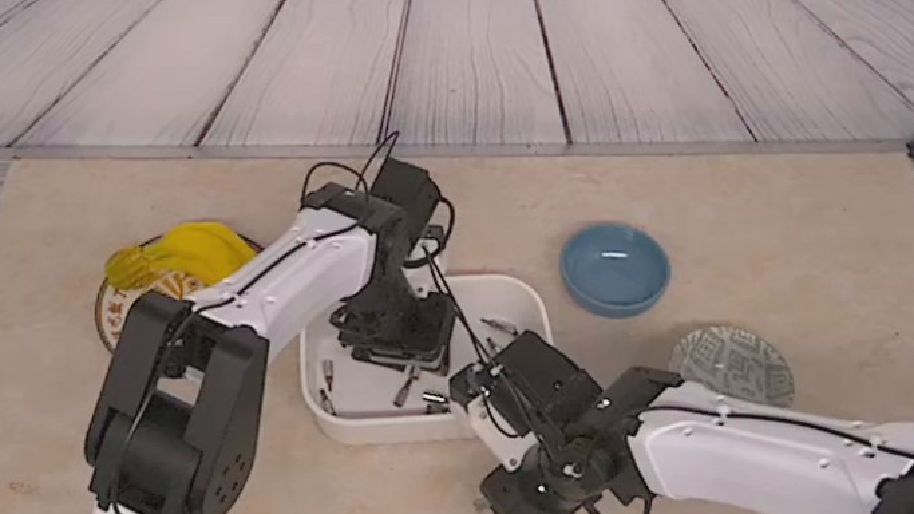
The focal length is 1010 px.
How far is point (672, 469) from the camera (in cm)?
63.5
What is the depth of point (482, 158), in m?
1.24
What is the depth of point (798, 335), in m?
1.06
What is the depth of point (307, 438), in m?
0.98
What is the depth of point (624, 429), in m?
0.64
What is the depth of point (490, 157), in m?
1.24
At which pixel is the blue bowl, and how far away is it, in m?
(618, 272), 1.092 m
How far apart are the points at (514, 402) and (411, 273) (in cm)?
24.5
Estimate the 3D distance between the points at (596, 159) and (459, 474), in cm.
45.9
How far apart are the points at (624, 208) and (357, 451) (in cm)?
43.9
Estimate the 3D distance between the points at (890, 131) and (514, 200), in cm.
48.7
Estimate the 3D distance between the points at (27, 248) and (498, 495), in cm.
63.0
